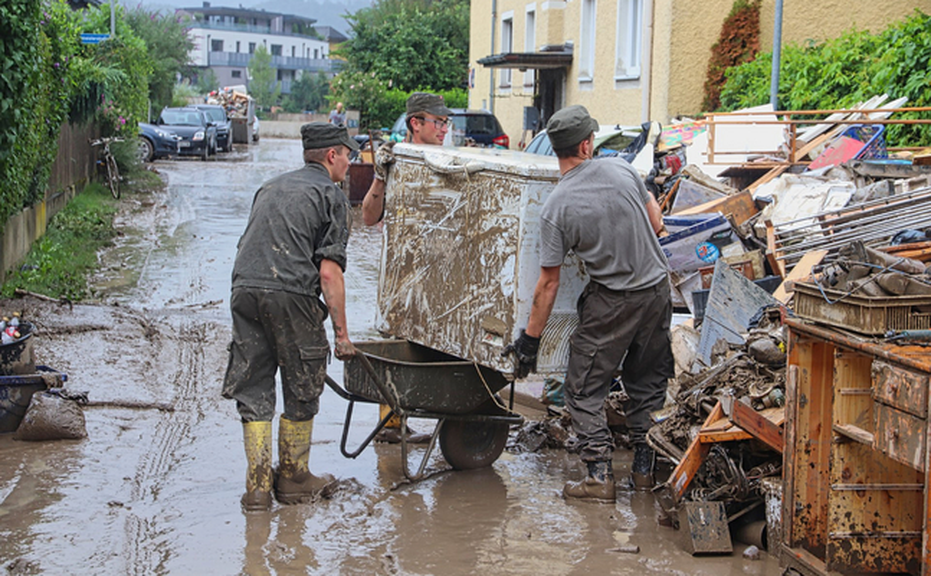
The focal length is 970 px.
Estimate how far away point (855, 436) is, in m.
3.57
